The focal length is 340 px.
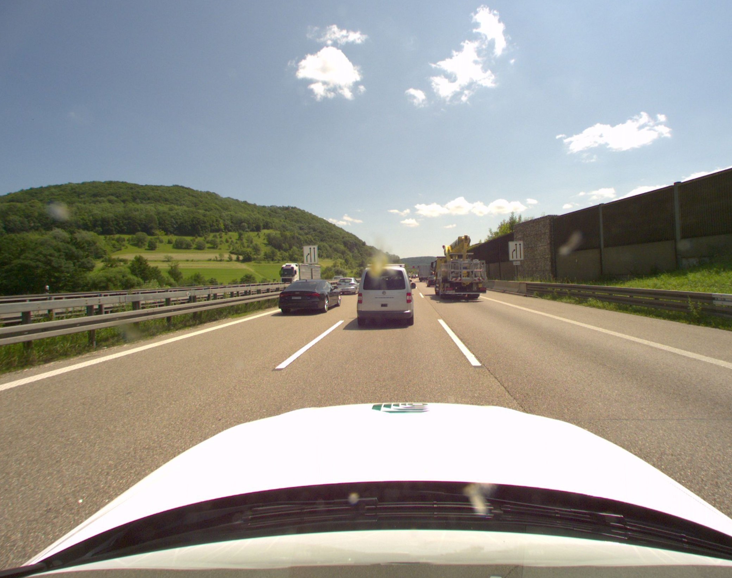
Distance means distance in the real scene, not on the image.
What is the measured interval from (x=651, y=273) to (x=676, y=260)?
4.76ft

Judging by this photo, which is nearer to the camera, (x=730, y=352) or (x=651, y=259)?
(x=730, y=352)

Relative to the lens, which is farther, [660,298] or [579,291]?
[579,291]

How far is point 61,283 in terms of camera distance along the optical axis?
258ft

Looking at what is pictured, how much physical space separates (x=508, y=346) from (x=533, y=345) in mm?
532

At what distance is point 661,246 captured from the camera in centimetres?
1677

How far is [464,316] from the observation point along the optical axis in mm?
11992

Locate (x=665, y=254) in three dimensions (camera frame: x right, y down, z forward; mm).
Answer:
(15787, -1763, 16581)

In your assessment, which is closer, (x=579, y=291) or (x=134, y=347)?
(x=134, y=347)

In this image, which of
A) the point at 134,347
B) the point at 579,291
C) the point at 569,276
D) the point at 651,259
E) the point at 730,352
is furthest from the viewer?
the point at 569,276

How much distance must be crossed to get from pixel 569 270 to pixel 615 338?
64.1ft

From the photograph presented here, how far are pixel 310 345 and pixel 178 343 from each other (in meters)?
3.35

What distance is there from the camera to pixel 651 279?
1529cm

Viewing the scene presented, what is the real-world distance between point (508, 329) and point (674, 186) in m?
15.0

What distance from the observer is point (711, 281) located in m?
12.0

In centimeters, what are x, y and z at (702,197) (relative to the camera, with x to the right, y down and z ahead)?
(1578, -422, 1448)

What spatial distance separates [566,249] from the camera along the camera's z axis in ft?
80.0

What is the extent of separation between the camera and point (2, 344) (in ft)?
21.5

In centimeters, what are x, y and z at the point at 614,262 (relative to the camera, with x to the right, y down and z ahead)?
(1553, -163, 1995)

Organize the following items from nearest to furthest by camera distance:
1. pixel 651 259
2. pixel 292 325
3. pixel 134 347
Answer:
1. pixel 134 347
2. pixel 292 325
3. pixel 651 259

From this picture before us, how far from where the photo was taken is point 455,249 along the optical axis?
831 inches

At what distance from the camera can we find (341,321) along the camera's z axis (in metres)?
11.6

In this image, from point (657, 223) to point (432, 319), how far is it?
49.5 ft
